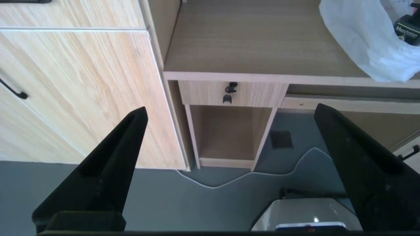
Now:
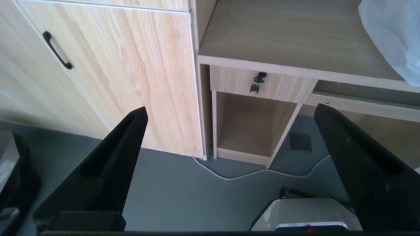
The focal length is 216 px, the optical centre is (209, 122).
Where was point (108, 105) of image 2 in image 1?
[76, 131]
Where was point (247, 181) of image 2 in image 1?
[234, 187]
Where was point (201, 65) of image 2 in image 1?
[168, 81]
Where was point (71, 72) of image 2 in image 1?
[28, 101]
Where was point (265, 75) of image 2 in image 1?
[236, 84]
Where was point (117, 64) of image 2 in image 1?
[78, 89]
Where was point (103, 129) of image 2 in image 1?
[76, 155]
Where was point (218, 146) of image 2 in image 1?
[200, 156]
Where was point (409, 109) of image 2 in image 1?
[378, 102]
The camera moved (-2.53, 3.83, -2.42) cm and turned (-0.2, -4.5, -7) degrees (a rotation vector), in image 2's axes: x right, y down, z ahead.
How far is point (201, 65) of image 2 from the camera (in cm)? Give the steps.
In image 1: (168, 81)
Lens distortion: small
Corrected for the turn = (168, 81) rotated by (0.2, 4.5, 7) degrees = (191, 77)
Disparity in y = 77 - 65 = 12 px
Pixels from centre = 77 - 122 = -45 px
Depth = (focal length · move down - pixels from centre · move ahead) / disparity = (216 · 3.83 - (-45) · (-2.42)) / 12 = (827.28 - 108.9) / 12 = 718.38 / 12 = 59.9 cm
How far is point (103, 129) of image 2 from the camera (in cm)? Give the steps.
In image 1: (76, 155)
Lens distortion: small
Corrected for the turn = (76, 155) rotated by (0.2, 4.5, 7) degrees = (96, 138)
Disparity in y = 138 - 129 = 9 px, too small to triangulate
Depth by eye ≈ 102.7 cm
